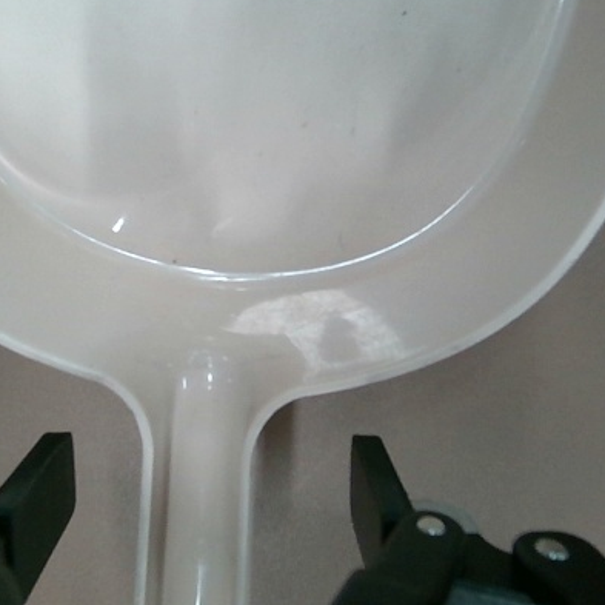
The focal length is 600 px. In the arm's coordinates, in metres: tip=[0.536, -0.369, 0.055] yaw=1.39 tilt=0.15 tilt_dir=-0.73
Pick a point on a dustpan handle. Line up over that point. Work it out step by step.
Dustpan handle: at (207, 496)
Where the gripper would land: (219, 441)
Error right in the image ~ -0.004 m
Error up in the image ~ -0.015 m
Image right, in the arm's axes = (cos(yaw), sin(yaw)) = (cos(1.39), sin(1.39)) = (0.180, 0.984)
Image up, in the arm's axes = (-sin(yaw), cos(yaw)) = (-0.984, 0.180)
Move = error right * image right + error up * image up = -0.004 * (0.180, 0.984) + (-0.015) * (-0.984, 0.180) = (0.014, -0.007) m
New position = tip + move = (0.536, -0.369) + (0.014, -0.007) = (0.550, -0.376) m
Distance to move = sqrt(0.014**2 + (-0.007)**2) = 0.016 m
Lined up before the move (within 0.02 m)? 0.016 < 0.02, so yes
